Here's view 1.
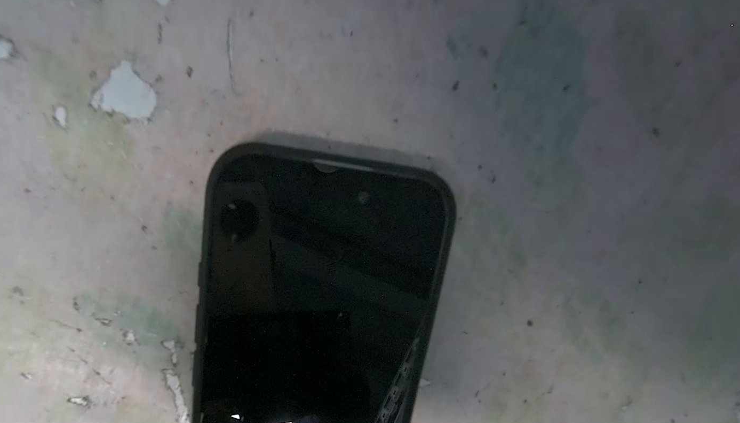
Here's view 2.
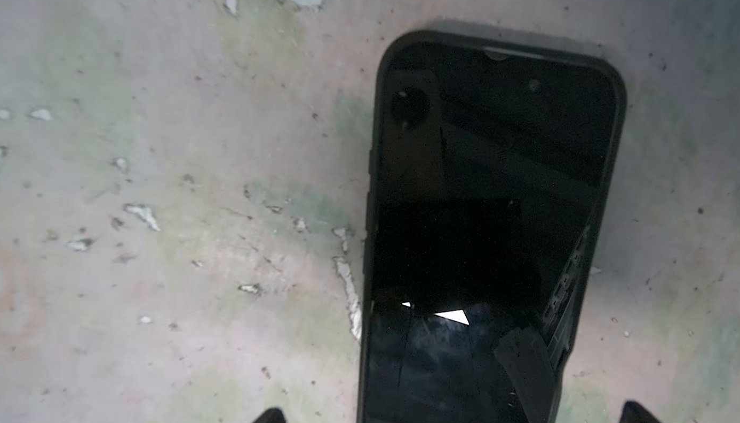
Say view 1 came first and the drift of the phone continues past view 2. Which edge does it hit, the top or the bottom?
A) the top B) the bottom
A

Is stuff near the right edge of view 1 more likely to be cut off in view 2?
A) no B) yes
B

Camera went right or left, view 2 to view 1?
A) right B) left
A

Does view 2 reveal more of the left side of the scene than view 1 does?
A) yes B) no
A

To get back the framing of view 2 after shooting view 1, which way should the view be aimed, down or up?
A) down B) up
A

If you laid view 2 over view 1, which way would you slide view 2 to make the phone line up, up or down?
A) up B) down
B

